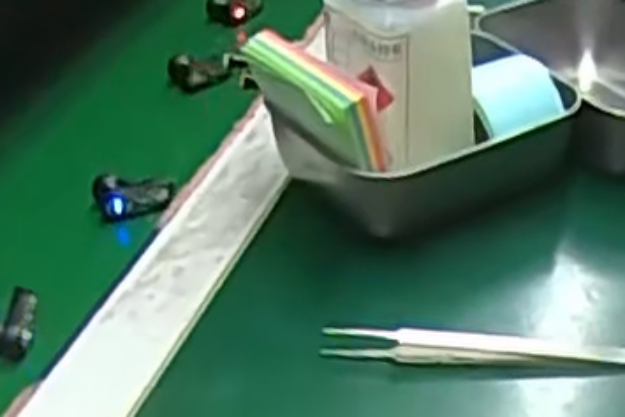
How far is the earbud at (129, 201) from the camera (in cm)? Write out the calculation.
Opposite edges: (91, 184), (177, 193)
Physical span ≈ 4.1 cm
Span in pixels = √((177 − 91)² + (193 − 184)²) = 86 px
Focal length ≈ 1160 px
Distance from the camera = focal length × physical span / span in pixels = 1160 × 4.1 / 86 = 55.3 cm
